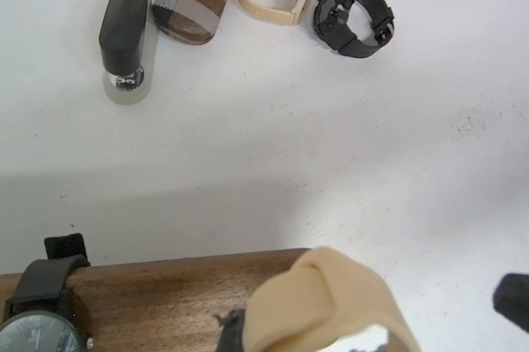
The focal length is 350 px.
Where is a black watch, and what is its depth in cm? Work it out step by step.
Location: (37, 348)
Edges: (5, 303), (86, 335)
Apparent span = sqrt((86 - 5)^2 + (335 - 303)^2) = 87 px
Physical span ≈ 3.8 cm
Depth = focal length * physical span / apparent span = 350 * 3.8 / 87 = 15.3 cm
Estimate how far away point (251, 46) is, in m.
0.335
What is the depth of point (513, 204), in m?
0.335
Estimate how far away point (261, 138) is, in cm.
30.5
